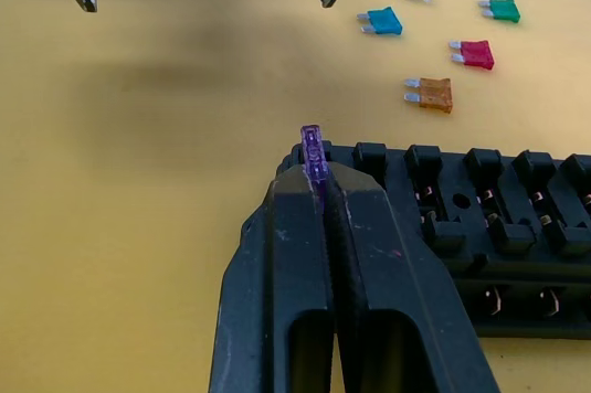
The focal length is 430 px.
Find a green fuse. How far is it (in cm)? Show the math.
Position in the image: (500, 9)
Opposite edges: (482, 11), (518, 11)
Apparent size = 518 - 482 = 36 px
Physical size ~ 1.8 cm
Distance = focal length * physical size / apparent size = 430 * 1.8 / 36 = 21.5 cm
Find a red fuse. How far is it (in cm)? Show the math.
Position in the image: (473, 53)
Opposite edges: (451, 56), (492, 55)
Apparent size = sqrt((492 - 451)**2 + (56 - 55)**2) = 41 px
Physical size ~ 1.8 cm
Distance = focal length * physical size / apparent size = 430 * 1.8 / 41 = 18.9 cm
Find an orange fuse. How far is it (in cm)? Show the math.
Position in the image: (428, 94)
Opposite edges: (404, 95), (451, 95)
Apparent size = 451 - 404 = 47 px
Physical size ~ 1.8 cm
Distance = focal length * physical size / apparent size = 430 * 1.8 / 47 = 16.5 cm
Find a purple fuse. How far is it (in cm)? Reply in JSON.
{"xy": [313, 152], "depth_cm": 10.8}
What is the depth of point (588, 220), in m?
0.11
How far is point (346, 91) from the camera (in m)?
0.17
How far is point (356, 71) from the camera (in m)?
0.18
